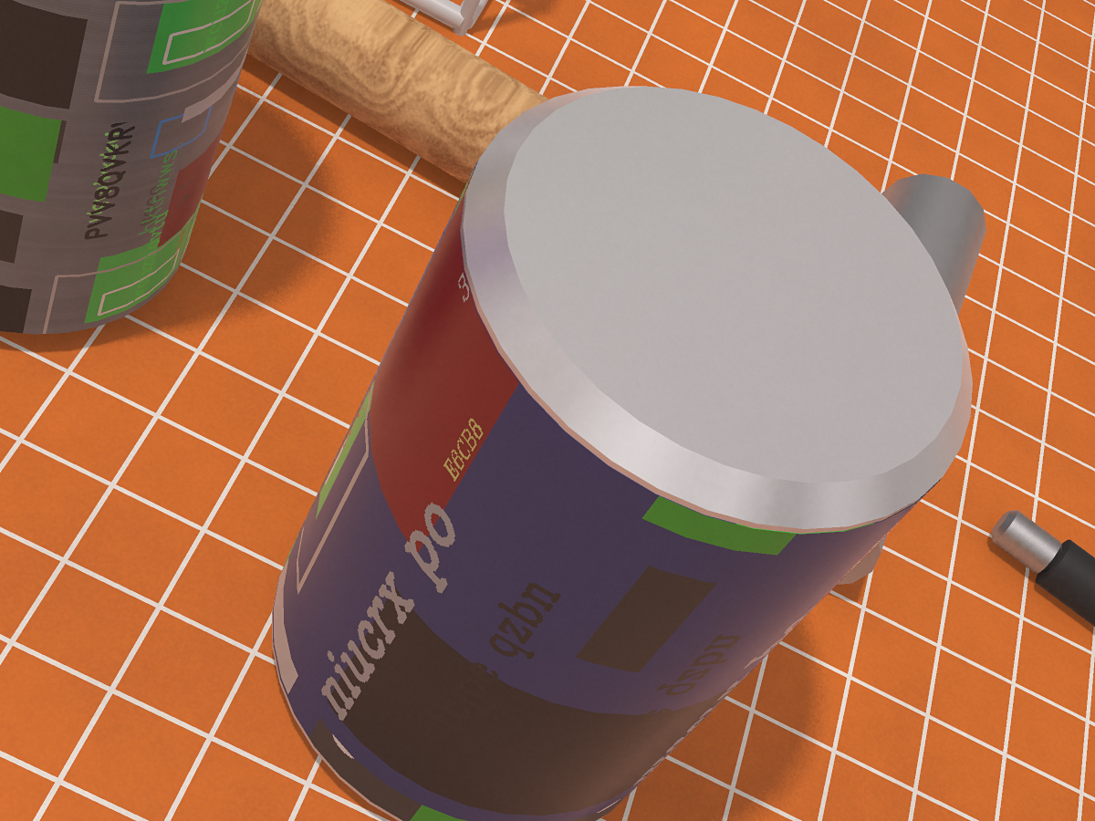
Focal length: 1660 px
Input: The can seen at (611, 455) — depth, in inches?
Output: roughly 7.7 inches
Input: If you measured from the camera, would the plug seen at (1050, 561) or the spot at (552, 775) be closer?
Output: the spot at (552, 775)
Input: how much behind the spot at (468, 213) is the spot at (432, 779)
Measure in inches.
Output: roughly 1.9 inches
Input: In three-dimensional space, how far apart are the can seen at (611, 455) and the plug seen at (1050, 561), in inches?
Output: roughly 7.5 inches
Input: Can you estimate how far the spot at (912, 475) is from the spot at (298, 514), in inches?
Output: roughly 5.2 inches
Input: Please determine how far apart the spot at (34, 196) and the spot at (432, 779) are. Measure in inches.
Output: roughly 4.5 inches
Input: I want to know how far the spot at (298, 514) is from the camera. Measure in inches.
Output: roughly 11.9 inches
